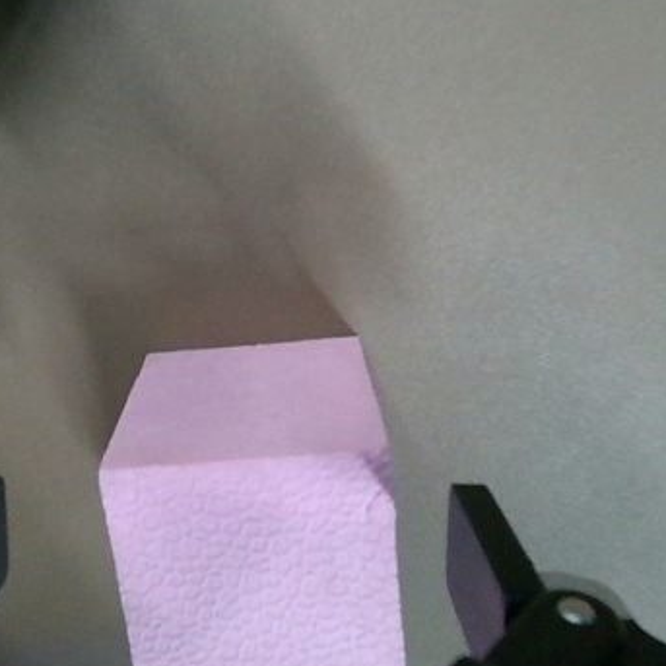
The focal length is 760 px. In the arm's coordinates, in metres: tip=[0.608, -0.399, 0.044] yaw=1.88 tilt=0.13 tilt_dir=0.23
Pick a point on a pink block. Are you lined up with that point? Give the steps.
Pink block: pixel (245, 466)
Going straight down, the gripper lands at: (228, 522)
Error right in the image ≈ 0.005 m
Error up in the image ≈ 0.020 m
Image right, in the arm's axes = (cos(yaw), sin(yaw)) = (cos(1.88), sin(1.88)) = (-0.304, 0.953)
Image up, in the arm's axes = (-sin(yaw), cos(yaw)) = (-0.953, -0.304)
Move = error right × image right + error up × image up = 0.005 × (-0.304, 0.953) + 0.020 × (-0.953, -0.304) = (-0.021, -0.001) m
Target = tip + move = (0.608, -0.399) + (-0.021, -0.001) = (0.587, -0.400) m
Length of the move = √((-0.021)² + (-0.001)²) = 0.021 m
Lined up (within 0.02 m)? 0.021 ≥ 0.02, so no
